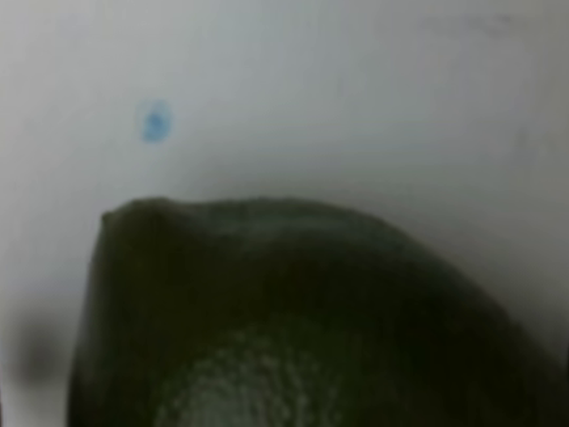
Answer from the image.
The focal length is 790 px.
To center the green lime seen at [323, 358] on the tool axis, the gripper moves 0.002 m to the right and 0.023 m up.
